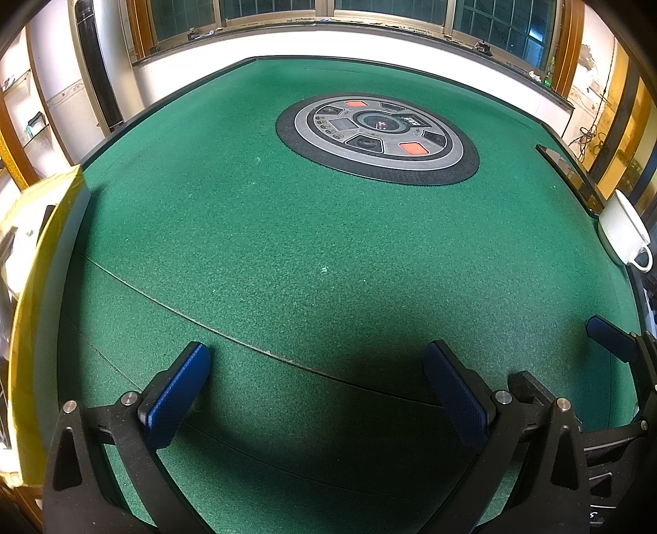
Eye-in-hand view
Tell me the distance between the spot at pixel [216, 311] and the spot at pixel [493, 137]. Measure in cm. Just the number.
39
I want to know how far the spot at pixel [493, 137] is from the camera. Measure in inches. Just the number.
10
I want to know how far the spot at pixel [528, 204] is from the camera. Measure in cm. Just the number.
18
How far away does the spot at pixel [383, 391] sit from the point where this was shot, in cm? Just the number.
10
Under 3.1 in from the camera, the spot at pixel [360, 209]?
no
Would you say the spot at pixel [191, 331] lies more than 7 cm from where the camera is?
yes
